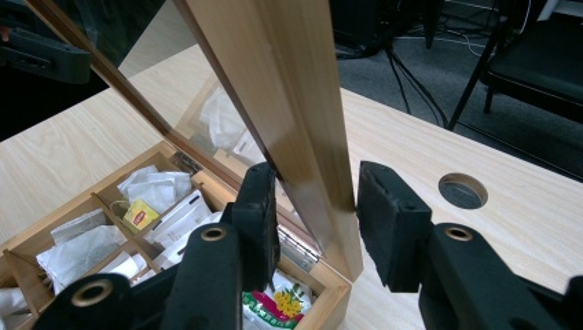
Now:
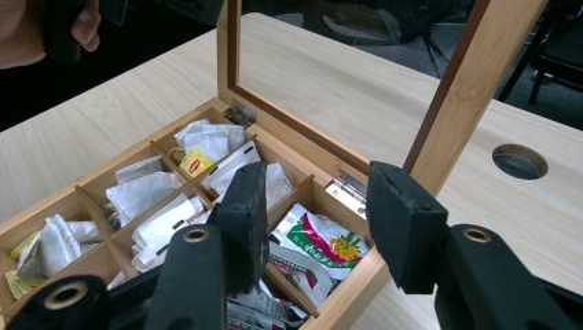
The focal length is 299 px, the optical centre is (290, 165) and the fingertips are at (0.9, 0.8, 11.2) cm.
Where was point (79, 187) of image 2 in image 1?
[7, 251]
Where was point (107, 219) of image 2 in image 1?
[42, 282]
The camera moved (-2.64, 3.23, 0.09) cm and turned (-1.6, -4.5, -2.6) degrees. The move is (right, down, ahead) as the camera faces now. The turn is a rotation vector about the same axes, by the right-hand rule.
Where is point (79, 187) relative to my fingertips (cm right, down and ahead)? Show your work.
Match in image 1: (7, 251)
Lens distortion: small
Corrected for the turn = (7, 251) rotated by (1.6, 4.5, 2.6) degrees = (47, 225)
Disparity in y = 225 - 187 = 38 px
Pixels from centre = 225 - 165 = 60 px
Depth = (focal length * move down - pixels from centre * move ahead) / disparity = (299 * 3.23 - 60 * 0.09) / 38 = (965.77 - 5.4) / 38 = 960.37 / 38 = 25.3 cm
Right of the camera ~ -18.0 cm
Down from the camera ~ 1.9 cm
Offset = (right, down, depth) - fingertips = (-18.0, 1.9, 25.3) - (0.9, 0.8, 11.2) = (-18.9, 1.1, 14.1) cm
If I closed now, would that point be between the fingertips? no
